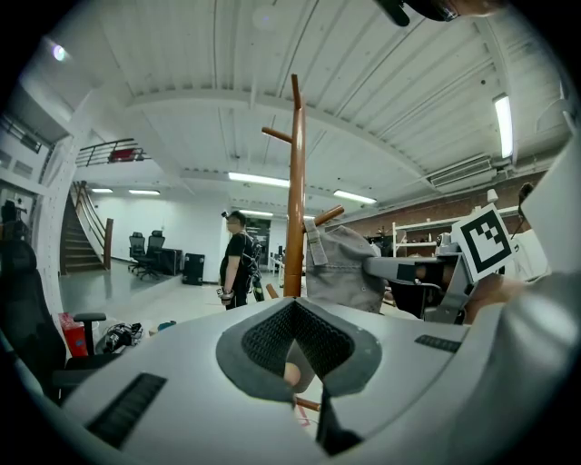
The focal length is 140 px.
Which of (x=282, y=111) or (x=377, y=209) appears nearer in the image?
(x=282, y=111)

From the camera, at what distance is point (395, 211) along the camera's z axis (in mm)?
3387

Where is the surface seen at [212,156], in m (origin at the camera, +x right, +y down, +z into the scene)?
(-1.491, -1.403, 2.199)

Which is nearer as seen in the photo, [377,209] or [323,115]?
[323,115]

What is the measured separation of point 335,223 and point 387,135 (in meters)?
3.49

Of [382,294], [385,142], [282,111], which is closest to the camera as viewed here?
[382,294]

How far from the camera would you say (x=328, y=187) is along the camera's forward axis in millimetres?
3384

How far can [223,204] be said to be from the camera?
12.354 feet

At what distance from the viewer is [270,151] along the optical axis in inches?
83.46

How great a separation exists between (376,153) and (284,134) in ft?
7.80

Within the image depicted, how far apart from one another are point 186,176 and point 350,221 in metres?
5.00

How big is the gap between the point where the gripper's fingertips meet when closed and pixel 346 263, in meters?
0.11

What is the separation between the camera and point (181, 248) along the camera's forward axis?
10.788 ft

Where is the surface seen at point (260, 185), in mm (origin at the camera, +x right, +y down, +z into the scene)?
(-798, -1169, 3405)

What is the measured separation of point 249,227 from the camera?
4948mm

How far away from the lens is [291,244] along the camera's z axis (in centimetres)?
23.9

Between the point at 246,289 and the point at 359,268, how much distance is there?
137.8 centimetres

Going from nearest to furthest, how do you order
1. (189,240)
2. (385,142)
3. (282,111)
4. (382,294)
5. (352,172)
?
(382,294), (282,111), (385,142), (352,172), (189,240)

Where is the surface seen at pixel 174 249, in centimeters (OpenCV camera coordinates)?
(-333.8, 52.9, 319.9)

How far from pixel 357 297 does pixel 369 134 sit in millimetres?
2131

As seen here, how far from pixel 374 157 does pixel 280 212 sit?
3.51m

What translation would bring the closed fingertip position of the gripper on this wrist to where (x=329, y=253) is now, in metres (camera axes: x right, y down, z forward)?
(0.049, -0.019, 0.089)

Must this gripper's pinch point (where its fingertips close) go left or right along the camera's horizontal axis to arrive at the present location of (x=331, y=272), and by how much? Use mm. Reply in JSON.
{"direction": "right", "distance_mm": 48}

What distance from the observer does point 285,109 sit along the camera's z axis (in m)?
1.15

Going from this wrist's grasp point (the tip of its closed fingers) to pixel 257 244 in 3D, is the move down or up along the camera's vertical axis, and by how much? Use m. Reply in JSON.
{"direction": "down", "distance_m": 0.093}

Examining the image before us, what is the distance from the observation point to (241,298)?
4.181 ft

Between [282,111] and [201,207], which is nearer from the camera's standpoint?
[282,111]
